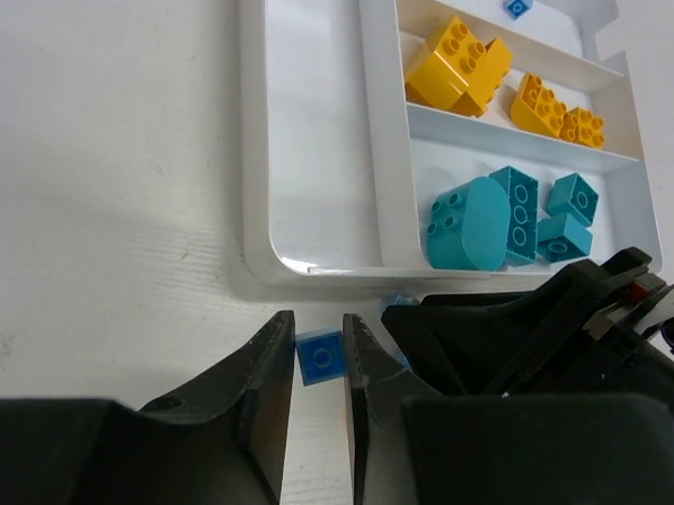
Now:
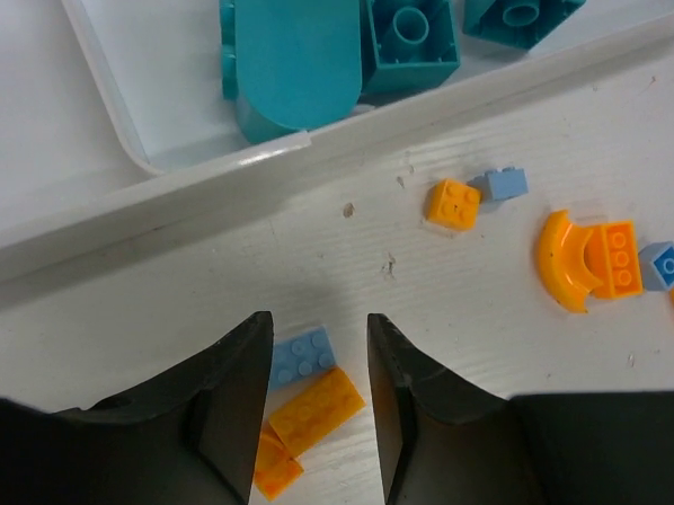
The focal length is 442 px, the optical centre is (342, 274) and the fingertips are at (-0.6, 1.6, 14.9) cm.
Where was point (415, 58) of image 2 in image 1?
[519, 252]
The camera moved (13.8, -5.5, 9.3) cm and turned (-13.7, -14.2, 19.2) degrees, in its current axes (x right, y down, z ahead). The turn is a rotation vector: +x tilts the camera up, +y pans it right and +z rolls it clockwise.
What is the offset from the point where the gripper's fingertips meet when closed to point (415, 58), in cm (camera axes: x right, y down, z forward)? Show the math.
Same point in image 1: (519, 252)
Lens distortion: small
Corrected for the turn = (519, 252) rotated by (13.7, 14.2, -19.2) degrees = (637, 40)
Shift in x = 637 - 415 = 222 px
Pixels from centre = 637 - 342 = 295 px
Depth = (focal length × move right - pixels from centre × move ahead) / shift = (442 × 13.8 - 295 × 9.3) / 222 = (6099.6 - 2743.5) / 222 = 3356.1 / 222 = 15.1 cm
Right of the camera = (x - centre x) × depth / focal length = (415 - 342) × 15.1 / 442 = 2.5 cm
Down from the camera = (y - centre y) × depth / focal length = (58 - 274) × 15.1 / 442 = -7.4 cm
From the fingertips = (right, down, depth) - fingertips = (2.5, -7.4, 15.1) - (-0.6, 1.6, 14.9) = (3.1, -9.0, 0.2) cm
Between the fingers? no
